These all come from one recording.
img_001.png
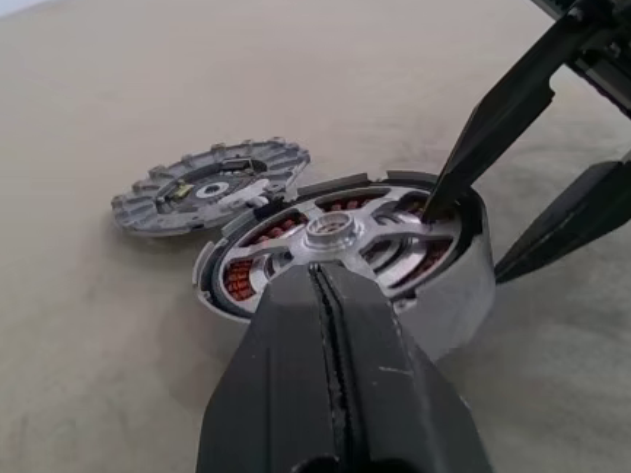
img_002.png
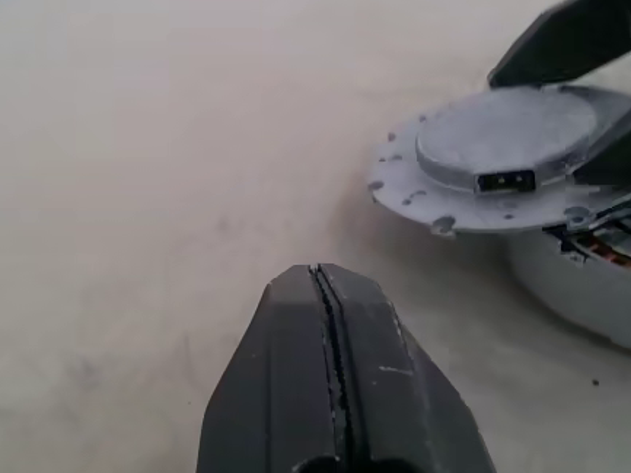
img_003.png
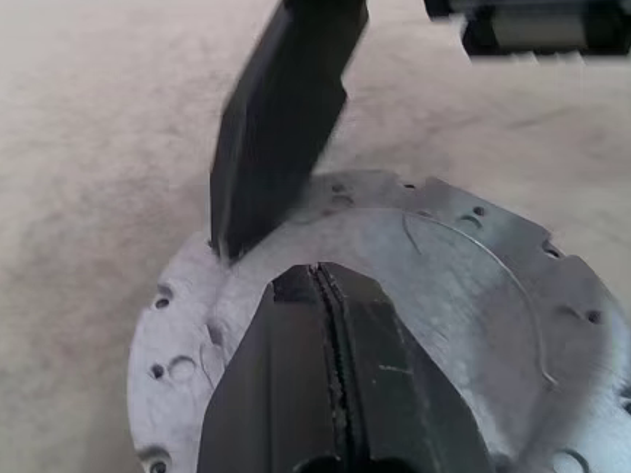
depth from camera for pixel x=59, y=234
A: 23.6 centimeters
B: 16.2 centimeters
B

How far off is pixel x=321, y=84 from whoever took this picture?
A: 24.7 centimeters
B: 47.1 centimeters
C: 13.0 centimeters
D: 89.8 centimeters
C

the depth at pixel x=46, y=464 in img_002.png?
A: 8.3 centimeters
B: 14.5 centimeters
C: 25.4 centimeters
B

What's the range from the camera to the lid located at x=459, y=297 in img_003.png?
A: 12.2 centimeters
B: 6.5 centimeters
A

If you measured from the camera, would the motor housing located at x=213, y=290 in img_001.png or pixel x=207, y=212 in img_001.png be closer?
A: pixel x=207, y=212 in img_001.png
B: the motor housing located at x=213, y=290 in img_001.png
B

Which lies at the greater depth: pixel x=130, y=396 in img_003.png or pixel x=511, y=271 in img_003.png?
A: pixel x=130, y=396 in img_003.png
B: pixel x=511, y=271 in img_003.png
B

